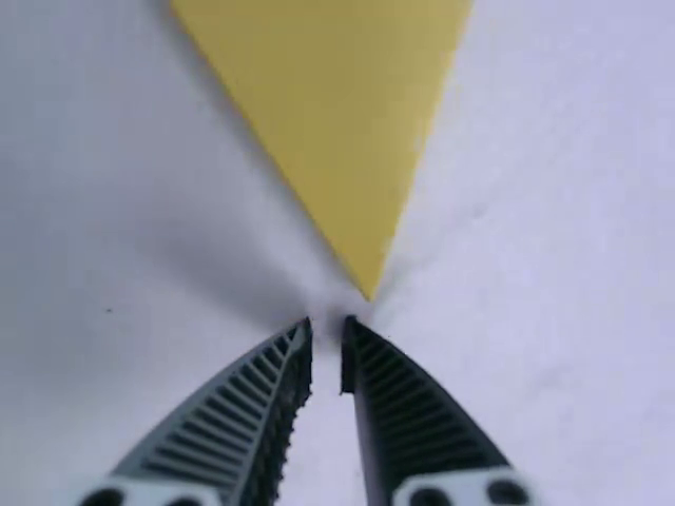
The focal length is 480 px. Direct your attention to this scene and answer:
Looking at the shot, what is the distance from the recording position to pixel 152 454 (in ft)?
0.27

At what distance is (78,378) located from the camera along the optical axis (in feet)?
0.46

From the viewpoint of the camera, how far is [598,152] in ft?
0.36

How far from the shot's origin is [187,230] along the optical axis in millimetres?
120

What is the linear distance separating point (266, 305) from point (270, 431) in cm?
4.1

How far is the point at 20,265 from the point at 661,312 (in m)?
0.17

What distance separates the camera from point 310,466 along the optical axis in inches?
6.01

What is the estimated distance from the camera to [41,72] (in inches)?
4.08

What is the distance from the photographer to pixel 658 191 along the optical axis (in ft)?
0.37

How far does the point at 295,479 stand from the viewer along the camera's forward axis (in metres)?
0.15

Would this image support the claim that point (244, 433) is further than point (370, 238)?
No

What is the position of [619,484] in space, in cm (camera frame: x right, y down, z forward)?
(9.1, 7.5, 15.4)

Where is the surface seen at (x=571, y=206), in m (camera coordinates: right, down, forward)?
(0.057, -0.011, 0.117)

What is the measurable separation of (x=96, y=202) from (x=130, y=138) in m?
0.02

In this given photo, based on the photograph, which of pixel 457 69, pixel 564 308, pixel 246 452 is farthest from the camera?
pixel 564 308

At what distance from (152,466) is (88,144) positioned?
2.86 inches

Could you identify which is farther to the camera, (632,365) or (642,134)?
(632,365)

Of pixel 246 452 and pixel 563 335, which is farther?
pixel 563 335

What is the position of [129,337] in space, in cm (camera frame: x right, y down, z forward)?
(-5.8, 2.4, 13.3)

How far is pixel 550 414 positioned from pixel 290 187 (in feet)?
0.34

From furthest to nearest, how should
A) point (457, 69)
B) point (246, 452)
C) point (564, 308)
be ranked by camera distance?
point (564, 308)
point (457, 69)
point (246, 452)

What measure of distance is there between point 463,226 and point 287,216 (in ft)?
0.14

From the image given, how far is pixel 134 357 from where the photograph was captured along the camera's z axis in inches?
5.34
